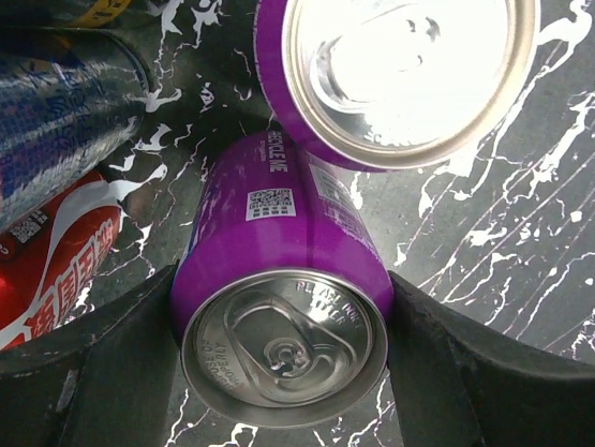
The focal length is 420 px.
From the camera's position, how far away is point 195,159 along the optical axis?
0.207 m

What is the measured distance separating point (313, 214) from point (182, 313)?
0.044 meters

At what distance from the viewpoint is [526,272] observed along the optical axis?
0.827 ft

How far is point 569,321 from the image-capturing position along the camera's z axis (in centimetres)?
26.9

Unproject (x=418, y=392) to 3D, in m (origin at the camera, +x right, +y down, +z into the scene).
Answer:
(0.029, 0.040, 0.100)

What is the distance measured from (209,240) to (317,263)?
0.031 m

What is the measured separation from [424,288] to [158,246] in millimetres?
154

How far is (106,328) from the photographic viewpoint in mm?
89

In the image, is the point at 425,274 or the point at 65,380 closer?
the point at 65,380

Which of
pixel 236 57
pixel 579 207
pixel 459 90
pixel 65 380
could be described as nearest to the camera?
pixel 65 380

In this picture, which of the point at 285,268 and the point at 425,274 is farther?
the point at 425,274

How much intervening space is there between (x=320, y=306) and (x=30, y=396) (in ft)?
0.217

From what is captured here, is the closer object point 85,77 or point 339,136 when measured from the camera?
point 339,136

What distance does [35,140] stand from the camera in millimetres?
92

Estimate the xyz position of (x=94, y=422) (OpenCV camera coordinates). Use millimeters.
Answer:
(-37, 37, 75)

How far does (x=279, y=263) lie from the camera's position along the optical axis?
0.104 metres

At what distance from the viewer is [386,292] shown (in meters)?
0.117

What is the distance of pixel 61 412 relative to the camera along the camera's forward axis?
6.5 centimetres

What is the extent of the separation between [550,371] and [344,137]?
60 mm

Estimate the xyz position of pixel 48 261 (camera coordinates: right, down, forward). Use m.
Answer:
(-0.082, 0.012, 0.135)

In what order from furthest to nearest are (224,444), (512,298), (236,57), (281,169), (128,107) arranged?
1. (224,444)
2. (512,298)
3. (236,57)
4. (128,107)
5. (281,169)

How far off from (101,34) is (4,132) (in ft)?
0.342

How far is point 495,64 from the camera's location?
0.298 feet
